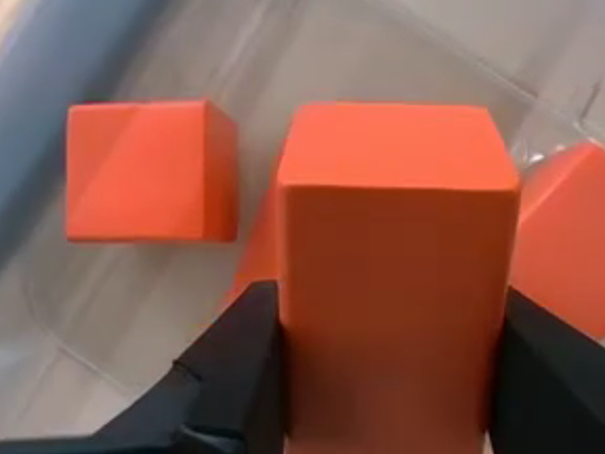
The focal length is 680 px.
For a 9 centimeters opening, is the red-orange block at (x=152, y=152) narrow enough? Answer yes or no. yes
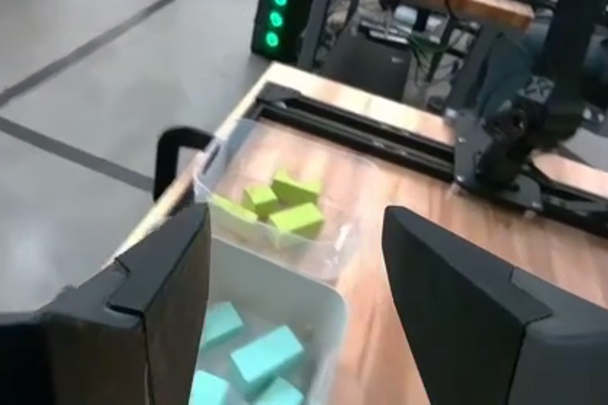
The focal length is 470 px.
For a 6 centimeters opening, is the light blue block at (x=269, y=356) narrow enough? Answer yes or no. yes
